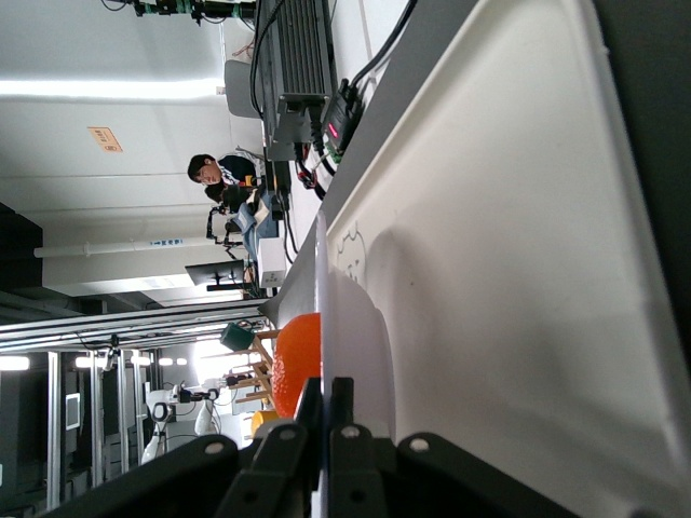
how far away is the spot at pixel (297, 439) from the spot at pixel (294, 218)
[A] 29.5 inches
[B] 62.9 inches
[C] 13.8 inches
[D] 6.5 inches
[A] 29.5 inches
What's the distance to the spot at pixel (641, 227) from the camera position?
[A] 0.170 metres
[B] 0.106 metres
[B] 0.106 metres
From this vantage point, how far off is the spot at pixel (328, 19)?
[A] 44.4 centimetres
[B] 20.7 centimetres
[A] 44.4 centimetres
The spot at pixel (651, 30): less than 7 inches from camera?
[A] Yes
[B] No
[A] Yes
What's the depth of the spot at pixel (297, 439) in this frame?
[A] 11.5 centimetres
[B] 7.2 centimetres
[A] 11.5 centimetres
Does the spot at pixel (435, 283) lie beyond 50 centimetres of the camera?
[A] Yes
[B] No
[B] No
